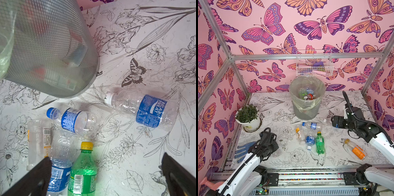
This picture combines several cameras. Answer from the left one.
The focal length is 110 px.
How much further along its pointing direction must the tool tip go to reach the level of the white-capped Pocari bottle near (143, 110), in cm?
around 14.3 centimeters
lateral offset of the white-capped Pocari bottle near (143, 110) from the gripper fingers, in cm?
right 7.7 centimeters
